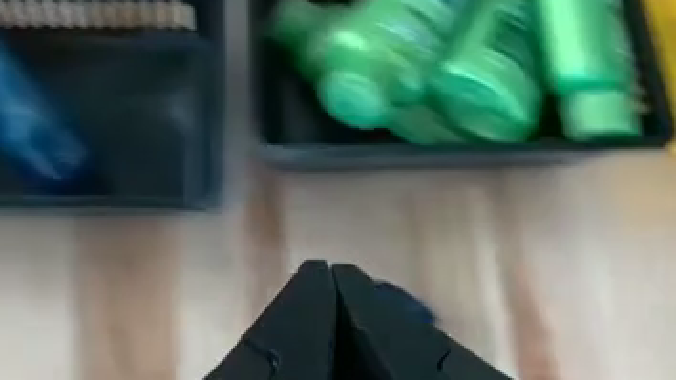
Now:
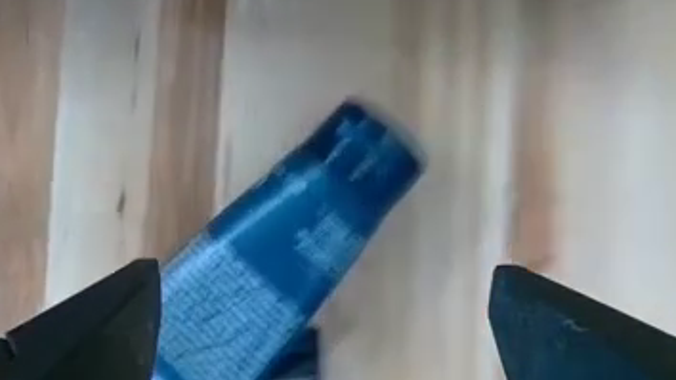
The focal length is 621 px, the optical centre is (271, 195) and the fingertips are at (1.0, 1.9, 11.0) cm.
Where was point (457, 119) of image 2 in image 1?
[458, 280]
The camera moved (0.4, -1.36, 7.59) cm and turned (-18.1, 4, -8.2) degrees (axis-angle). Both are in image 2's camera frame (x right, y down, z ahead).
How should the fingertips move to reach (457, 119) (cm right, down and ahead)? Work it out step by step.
Same point in image 1: (458, 280)
Lens distortion: small
With the camera's turn undone = (458, 280) rotated by (18.1, -4, 8.2) degrees = (412, 105)
Disparity in x = 412 - 457 = -45 px
Pixels from centre = 412 - 271 = 141 px
Depth = (focal length * move right - pixels from centre * move ahead) / disparity = (621 * 0.4 - 141 * 7.59) / (-45) = (248.4 - 1070.19) / (-45) = -821.79 / (-45) = 18.3 cm
Right of the camera = (x - centre x) * depth / focal length = (457 - 271) * 18.3 / 621 = 5.5 cm
Down from the camera = (y - centre y) * depth / focal length = (119 - 195) * 18.3 / 621 = -2.2 cm
Offset = (right, down, depth) - fingertips = (5.5, -2.2, 18.3) - (1.0, 1.9, 11.0) = (4.5, -4.1, 7.3) cm
Would the fingertips close on that exact spot? no
